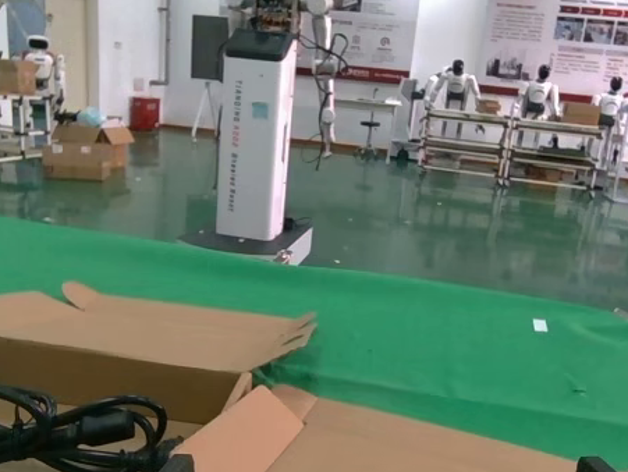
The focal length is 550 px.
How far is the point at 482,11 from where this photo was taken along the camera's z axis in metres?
6.128

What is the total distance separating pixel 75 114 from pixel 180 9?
8.190ft

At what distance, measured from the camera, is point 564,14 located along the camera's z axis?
588.7 centimetres

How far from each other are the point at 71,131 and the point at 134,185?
889 millimetres

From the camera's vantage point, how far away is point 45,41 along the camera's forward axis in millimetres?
5452

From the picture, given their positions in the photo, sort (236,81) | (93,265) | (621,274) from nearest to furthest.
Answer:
(93,265)
(236,81)
(621,274)

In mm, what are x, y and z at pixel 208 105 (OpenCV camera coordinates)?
(-1339, -1664, 7039)

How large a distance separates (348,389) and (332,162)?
576.4cm

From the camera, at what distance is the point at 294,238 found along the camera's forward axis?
9.136 ft

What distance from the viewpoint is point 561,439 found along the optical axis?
0.455m

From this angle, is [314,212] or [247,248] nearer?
[247,248]

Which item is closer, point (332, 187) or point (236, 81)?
point (236, 81)

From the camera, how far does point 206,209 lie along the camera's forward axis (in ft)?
13.650

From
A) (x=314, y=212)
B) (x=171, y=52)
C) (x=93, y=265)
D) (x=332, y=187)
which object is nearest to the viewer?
(x=93, y=265)

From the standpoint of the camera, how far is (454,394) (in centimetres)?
51.4

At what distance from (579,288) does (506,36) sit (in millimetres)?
4029

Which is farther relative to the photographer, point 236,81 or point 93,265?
point 236,81

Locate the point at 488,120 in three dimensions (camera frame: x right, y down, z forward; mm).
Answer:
(1877, -1246, 5796)

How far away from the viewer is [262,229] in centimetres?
265.9

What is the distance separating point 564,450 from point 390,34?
6.488 m

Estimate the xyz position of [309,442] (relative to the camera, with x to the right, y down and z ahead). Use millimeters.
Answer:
(-3, 157, 415)

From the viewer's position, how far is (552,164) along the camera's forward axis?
5.775m

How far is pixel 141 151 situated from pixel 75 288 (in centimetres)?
563.6
